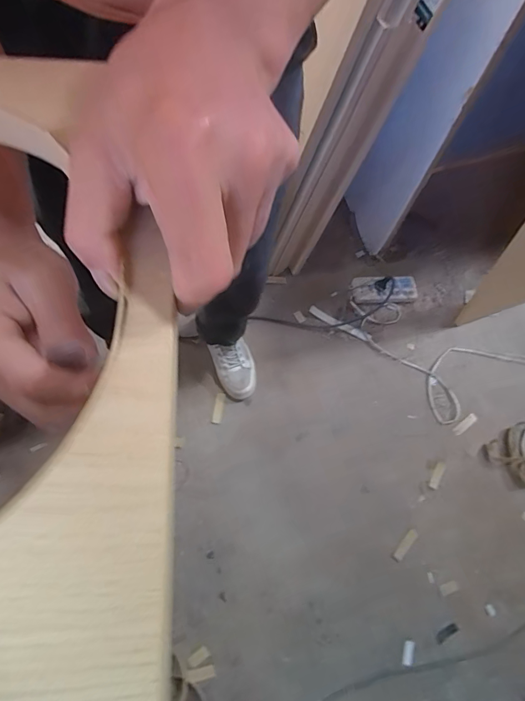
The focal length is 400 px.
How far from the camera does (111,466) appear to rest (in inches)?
5.49

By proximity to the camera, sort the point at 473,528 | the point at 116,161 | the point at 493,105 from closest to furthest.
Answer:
the point at 116,161 → the point at 493,105 → the point at 473,528

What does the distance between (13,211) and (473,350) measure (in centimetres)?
121.2

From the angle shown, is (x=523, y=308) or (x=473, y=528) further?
(x=523, y=308)

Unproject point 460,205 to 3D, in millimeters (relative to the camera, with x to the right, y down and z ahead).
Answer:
(642, -468, 1299)

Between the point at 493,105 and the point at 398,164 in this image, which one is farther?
the point at 398,164

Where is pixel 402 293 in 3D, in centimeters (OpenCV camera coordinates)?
(42.1, -17.3, 120.9)

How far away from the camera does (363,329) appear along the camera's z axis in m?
1.20

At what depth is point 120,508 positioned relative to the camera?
135 mm

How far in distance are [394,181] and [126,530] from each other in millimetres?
1145

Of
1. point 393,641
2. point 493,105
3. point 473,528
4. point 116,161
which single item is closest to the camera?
point 116,161

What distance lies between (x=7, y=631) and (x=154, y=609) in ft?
0.14

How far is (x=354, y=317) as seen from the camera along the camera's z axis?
1.21 meters

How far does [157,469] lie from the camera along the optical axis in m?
0.14

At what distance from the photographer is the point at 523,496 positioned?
1044 millimetres

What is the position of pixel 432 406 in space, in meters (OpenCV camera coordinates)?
(0.475, 0.156, 1.125)

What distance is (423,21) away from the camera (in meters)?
0.66

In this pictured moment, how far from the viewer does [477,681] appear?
88.3cm

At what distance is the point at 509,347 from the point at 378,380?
40.3 centimetres

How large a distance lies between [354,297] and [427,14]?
0.68m

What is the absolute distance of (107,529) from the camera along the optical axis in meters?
0.13

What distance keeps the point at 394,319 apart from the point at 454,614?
76.3 centimetres

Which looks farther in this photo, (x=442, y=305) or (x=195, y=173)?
(x=442, y=305)
